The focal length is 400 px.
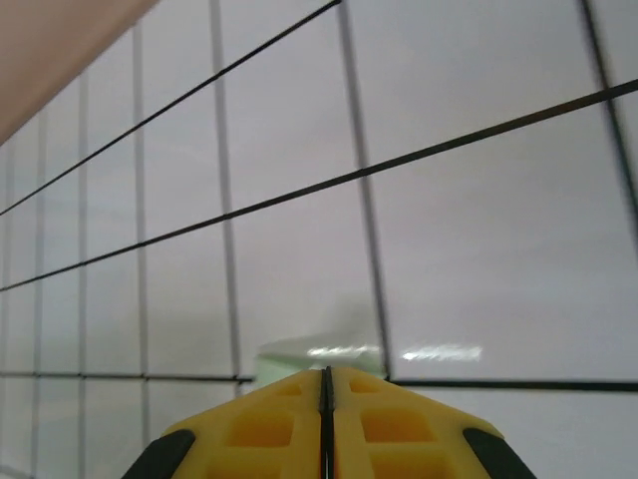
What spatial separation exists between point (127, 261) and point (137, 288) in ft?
0.09

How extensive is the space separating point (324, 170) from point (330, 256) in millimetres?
46

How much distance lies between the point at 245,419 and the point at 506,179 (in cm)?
13.5

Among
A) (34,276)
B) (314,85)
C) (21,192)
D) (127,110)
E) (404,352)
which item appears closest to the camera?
(404,352)

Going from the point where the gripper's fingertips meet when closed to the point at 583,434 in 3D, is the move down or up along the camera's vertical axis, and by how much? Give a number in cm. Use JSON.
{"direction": "down", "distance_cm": 3.1}

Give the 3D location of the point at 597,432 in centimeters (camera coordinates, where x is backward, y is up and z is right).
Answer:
(-13.2, -6.4, 9.5)

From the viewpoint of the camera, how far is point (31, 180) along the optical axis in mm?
456

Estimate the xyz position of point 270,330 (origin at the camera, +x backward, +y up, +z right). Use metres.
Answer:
(-0.221, -0.049, -0.027)

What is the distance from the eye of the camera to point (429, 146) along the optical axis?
0.17m

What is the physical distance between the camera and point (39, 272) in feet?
1.38

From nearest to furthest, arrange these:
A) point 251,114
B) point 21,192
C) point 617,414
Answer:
1. point 617,414
2. point 251,114
3. point 21,192

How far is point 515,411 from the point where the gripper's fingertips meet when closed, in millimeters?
95

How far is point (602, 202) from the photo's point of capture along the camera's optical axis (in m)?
0.14

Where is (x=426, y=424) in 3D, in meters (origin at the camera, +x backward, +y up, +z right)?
(-0.065, -0.030, 0.018)

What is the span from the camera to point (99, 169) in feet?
1.18

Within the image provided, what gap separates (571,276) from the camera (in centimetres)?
14.0

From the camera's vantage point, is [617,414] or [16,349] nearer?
[617,414]

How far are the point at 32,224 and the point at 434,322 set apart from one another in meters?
0.47

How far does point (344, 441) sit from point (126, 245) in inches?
12.10

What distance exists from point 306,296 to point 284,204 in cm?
5.4

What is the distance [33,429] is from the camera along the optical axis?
1.299ft

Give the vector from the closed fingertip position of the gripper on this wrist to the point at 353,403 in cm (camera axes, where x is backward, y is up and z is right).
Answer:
(2.2, 0.5, 0.4)

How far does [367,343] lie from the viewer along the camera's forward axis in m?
0.18

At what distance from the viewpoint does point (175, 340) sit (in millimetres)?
271

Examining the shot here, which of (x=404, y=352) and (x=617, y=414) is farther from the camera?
(x=404, y=352)

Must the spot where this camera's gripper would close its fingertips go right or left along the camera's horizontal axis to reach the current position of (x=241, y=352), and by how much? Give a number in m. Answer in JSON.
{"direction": "left", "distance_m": 0.048}

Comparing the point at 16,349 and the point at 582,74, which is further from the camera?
the point at 16,349
